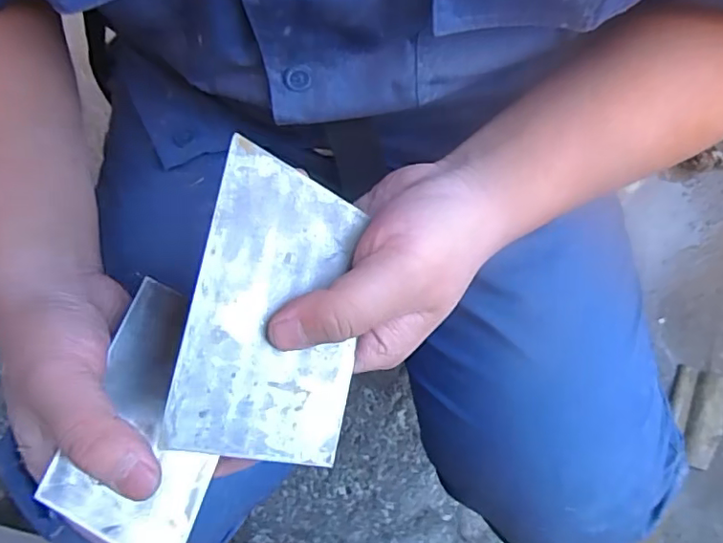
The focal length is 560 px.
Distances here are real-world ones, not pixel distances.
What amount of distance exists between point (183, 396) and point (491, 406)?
238 mm

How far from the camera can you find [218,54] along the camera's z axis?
299 millimetres

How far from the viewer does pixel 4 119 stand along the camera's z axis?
1.013 feet

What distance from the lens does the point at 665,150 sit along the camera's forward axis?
296 mm

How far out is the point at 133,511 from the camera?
25.4 centimetres

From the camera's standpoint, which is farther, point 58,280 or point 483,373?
point 483,373

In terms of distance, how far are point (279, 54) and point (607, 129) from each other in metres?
0.176

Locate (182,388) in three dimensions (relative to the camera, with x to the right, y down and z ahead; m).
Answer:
(-0.072, 0.047, 0.224)

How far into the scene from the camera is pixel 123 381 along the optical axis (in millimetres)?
256

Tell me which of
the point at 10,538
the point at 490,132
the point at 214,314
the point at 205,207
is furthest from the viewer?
the point at 10,538

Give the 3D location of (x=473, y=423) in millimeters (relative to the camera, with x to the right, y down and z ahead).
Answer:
(82, 111, 405)

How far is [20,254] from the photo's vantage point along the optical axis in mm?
262

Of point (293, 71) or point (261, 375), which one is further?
point (293, 71)

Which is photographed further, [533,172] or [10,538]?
[10,538]

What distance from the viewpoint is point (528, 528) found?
38.2cm

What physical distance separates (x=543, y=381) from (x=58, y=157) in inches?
13.03

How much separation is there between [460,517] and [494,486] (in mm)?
411

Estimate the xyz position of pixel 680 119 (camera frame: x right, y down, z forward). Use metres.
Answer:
(0.166, -0.079, 0.291)

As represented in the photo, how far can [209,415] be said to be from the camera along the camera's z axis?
0.227 metres

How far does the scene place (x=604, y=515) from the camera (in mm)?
369

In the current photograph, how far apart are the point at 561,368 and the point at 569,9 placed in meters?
0.229

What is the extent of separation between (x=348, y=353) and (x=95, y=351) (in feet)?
0.355

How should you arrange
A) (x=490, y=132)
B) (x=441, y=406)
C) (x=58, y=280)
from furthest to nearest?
(x=441, y=406) > (x=490, y=132) > (x=58, y=280)
